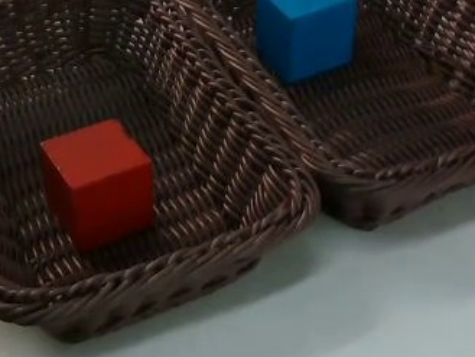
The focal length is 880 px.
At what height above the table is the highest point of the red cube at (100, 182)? Its top is 0.059 m up.
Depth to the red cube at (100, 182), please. 0.489 m, roughly.
